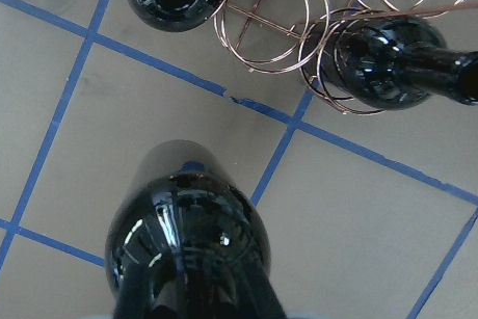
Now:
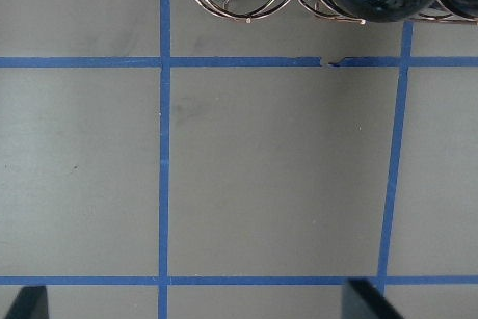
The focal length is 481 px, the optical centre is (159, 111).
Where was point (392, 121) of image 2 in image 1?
[264, 168]
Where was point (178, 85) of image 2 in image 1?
[93, 60]
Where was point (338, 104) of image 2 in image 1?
[224, 135]
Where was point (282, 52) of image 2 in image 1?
[194, 70]
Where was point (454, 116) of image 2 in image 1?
[317, 186]
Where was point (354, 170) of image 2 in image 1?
hidden
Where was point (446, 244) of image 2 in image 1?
hidden
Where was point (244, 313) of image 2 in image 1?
[73, 284]
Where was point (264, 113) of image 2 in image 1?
[159, 117]
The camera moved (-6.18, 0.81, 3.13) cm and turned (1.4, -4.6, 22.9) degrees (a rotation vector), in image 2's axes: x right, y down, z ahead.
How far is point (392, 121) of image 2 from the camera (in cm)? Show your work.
Same point in image 1: (264, 168)
Lens distortion: small
Corrected for the turn = (264, 168) rotated by (-1.4, 4.6, -22.9) degrees = (321, 127)
Shift in x = 321 - 392 = -71 px
Pixels from centre = 321 - 159 = 162 px
Depth = (focal length * move right - pixels from centre * move ahead) / shift = (481 * (-6.18) - 162 * 3.13) / (-71) = (-2972.58 - 507.06) / (-71) = -3479.64 / (-71) = 49.0 cm
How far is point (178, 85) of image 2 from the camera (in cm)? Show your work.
Same point in image 1: (93, 60)
Lens distortion: small
Corrected for the turn = (93, 60) rotated by (-1.4, 4.6, -22.9) degrees = (119, 94)
Shift in x = 119 - 178 = -59 px
Pixels from centre = 119 - 159 = -40 px
Depth = (focal length * move right - pixels from centre * move ahead) / shift = (481 * (-6.18) - (-40) * 3.13) / (-59) = (-2972.58 - (-125.2)) / (-59) = -2847.38 / (-59) = 48.3 cm
